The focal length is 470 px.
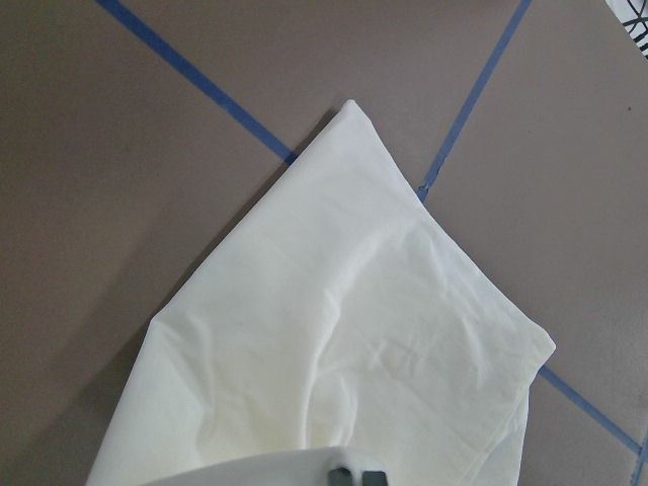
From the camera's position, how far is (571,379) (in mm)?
469

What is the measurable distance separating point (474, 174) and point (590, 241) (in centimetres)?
17.2

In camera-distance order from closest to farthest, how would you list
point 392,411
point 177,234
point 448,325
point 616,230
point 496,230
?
point 177,234 < point 392,411 < point 448,325 < point 496,230 < point 616,230

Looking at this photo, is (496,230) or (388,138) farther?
(496,230)

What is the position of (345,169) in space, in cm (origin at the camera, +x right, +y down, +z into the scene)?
(1.6, -5.9, 36.3)

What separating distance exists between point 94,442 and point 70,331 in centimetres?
6.7

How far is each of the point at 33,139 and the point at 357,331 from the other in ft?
0.81

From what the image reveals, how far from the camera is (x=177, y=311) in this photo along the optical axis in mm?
303

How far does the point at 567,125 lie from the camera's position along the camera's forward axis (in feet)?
1.62

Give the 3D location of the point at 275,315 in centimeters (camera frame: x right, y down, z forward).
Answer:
(-3.4, 4.9, 33.2)

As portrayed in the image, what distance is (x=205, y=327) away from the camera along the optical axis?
31.0 cm

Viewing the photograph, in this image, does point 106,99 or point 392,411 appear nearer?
point 106,99

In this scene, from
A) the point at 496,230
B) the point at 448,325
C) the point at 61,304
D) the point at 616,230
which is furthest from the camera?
the point at 616,230

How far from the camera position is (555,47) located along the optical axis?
49.1 centimetres

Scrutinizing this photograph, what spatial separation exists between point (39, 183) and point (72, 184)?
1.7 cm

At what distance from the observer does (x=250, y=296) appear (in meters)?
0.33

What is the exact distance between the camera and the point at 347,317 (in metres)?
0.36

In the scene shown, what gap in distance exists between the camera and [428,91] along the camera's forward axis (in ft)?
1.35

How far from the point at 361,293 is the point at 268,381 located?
9.5cm

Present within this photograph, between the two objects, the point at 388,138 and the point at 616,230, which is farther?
the point at 616,230

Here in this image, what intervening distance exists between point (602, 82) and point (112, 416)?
0.58 meters

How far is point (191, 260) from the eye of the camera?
0.31m

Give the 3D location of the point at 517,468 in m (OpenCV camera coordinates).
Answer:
(0.170, 0.195, 0.412)
